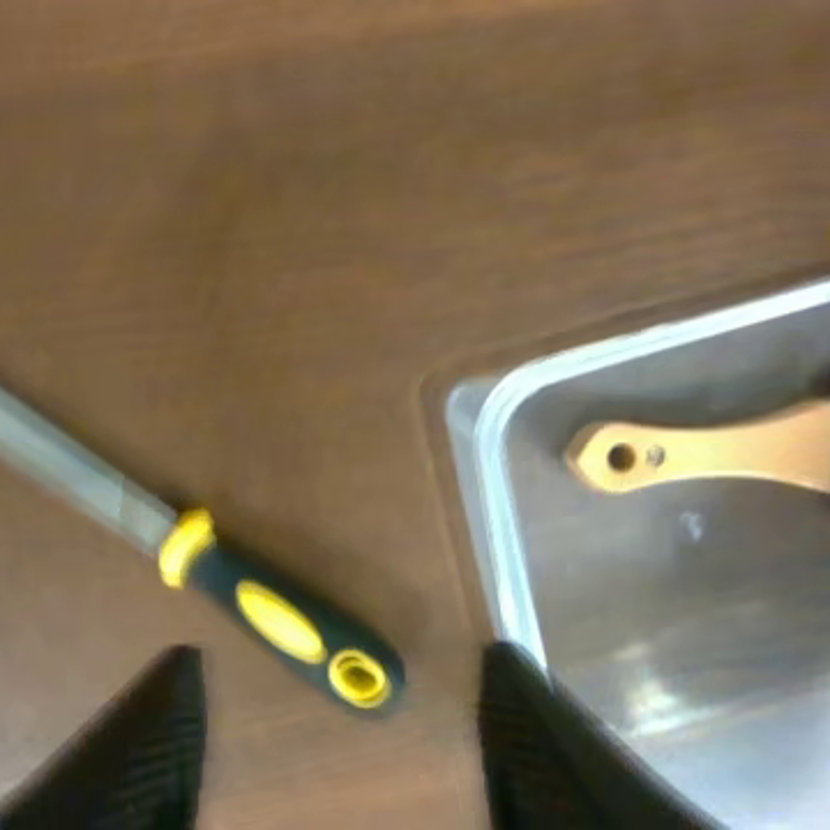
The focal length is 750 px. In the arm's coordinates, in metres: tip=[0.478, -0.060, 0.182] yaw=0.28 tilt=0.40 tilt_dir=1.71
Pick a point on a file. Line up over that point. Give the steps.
File: at (42, 446)
Spot straight below the gripper: (317, 474)
Gap right in the image ~ -0.101 m
Gap up in the image ~ 0.010 m
Image right, in the arm's axes = (cos(yaw), sin(yaw)) = (cos(0.28), sin(0.28)) = (0.961, 0.276)
Image up, in the arm's axes = (-sin(yaw), cos(yaw)) = (-0.276, 0.961)
Move = gap right * image right + gap up * image up = -0.101 * (0.961, 0.276) + 0.010 * (-0.276, 0.961) = (-0.100, -0.018) m
Target = tip + move = (0.478, -0.060) + (-0.100, -0.018) = (0.378, -0.078) m
Distance to move = sqrt((-0.100)**2 + (-0.018)**2) = 0.102 m
Lined up already (within 0.02 m)? 0.102 >= 0.02, so no
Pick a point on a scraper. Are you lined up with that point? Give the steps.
Scraper: at (808, 446)
Spot straight below the gripper: (317, 474)
Gap right in the image ~ 0.184 m
Gap up in the image ~ 0.013 m
Image right, in the arm's axes = (cos(yaw), sin(yaw)) = (cos(0.28), sin(0.28)) = (0.961, 0.276)
Image up, in the arm's axes = (-sin(yaw), cos(yaw)) = (-0.276, 0.961)
Move = gap right * image right + gap up * image up = 0.184 * (0.961, 0.276) + 0.013 * (-0.276, 0.961) = (0.173, 0.063) m
Target = tip + move = (0.478, -0.060) + (0.173, 0.063) = (0.651, 0.003) m
Distance to move = sqrt(0.173**2 + 0.063**2) = 0.184 m
Lined up (within 0.02 m)? 0.184 >= 0.02, so no
